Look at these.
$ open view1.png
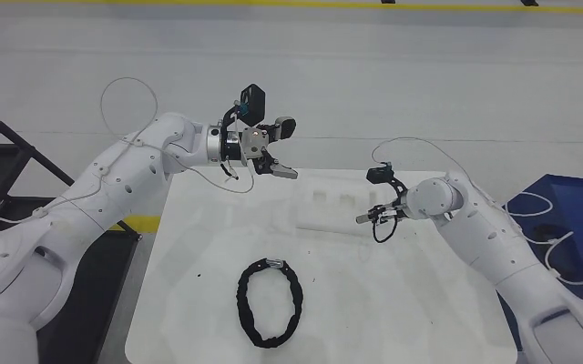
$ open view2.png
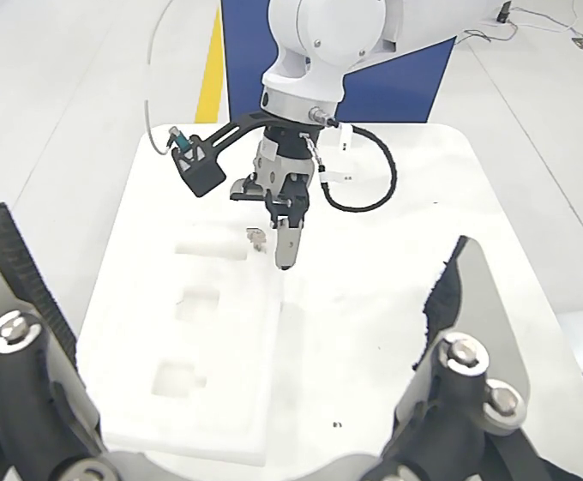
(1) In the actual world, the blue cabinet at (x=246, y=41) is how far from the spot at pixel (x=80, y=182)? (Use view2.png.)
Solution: 1.03 metres.
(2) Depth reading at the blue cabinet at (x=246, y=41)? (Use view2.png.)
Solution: 0.73 metres.
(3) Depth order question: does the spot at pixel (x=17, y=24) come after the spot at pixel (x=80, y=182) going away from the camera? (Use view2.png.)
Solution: Yep.
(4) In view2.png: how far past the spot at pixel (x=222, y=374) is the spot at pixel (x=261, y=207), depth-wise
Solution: 0.20 metres.
